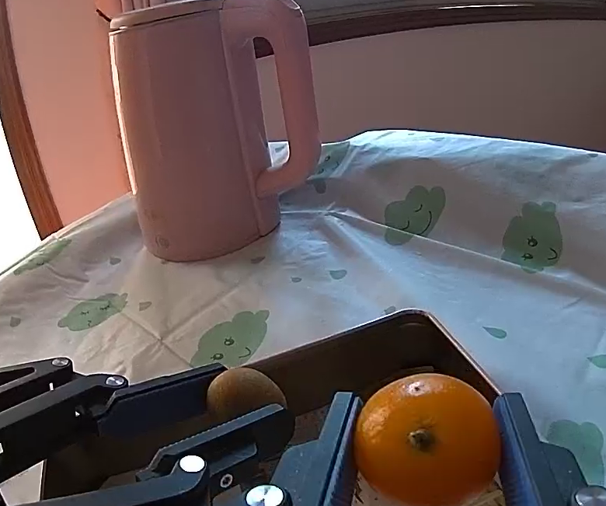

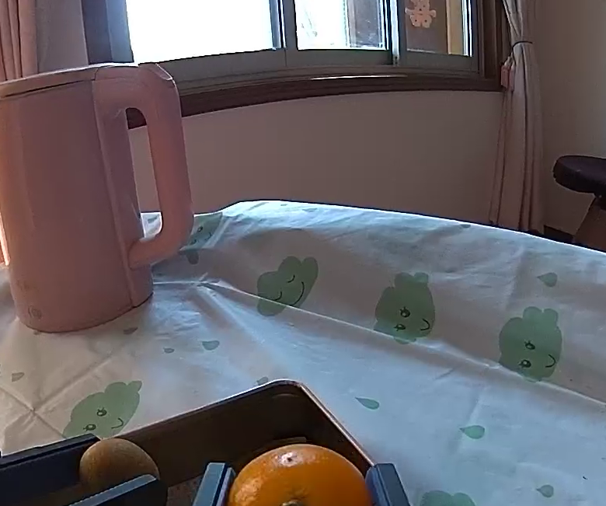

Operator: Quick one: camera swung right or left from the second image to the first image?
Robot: Left
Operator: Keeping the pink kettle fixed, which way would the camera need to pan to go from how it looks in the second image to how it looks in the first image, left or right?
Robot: Left
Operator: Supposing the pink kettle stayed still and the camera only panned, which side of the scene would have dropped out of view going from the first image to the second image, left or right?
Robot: Left
